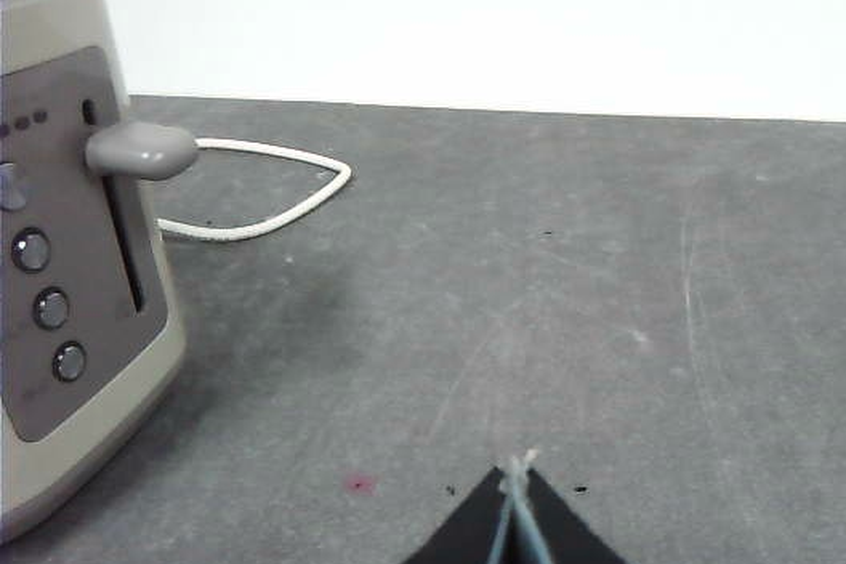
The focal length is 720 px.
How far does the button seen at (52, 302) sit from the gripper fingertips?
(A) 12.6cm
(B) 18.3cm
(B)
